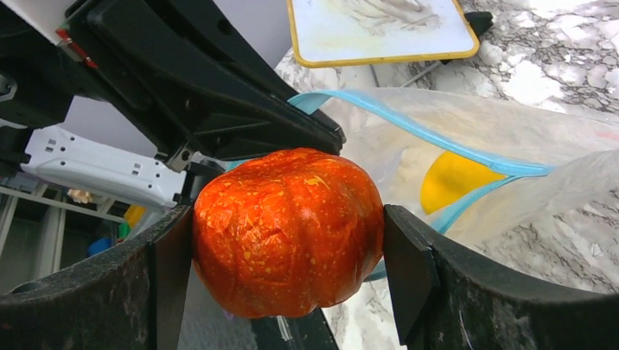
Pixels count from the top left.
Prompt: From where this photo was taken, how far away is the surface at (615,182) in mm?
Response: Estimated at 309 mm.

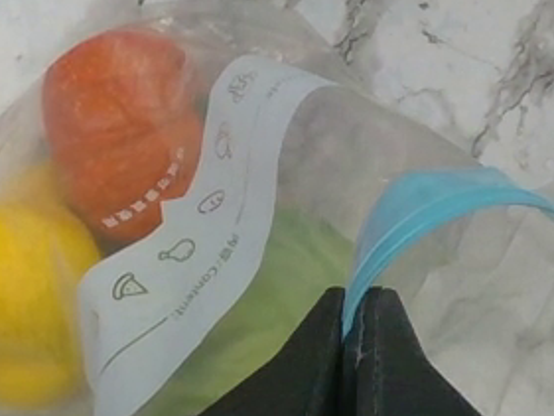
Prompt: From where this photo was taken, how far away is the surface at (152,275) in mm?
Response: Estimated at 212 mm.

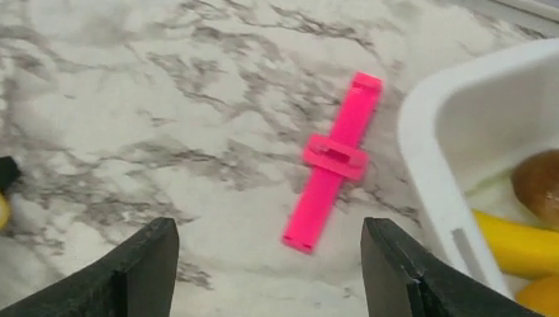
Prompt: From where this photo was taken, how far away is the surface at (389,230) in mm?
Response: Estimated at 131 mm.

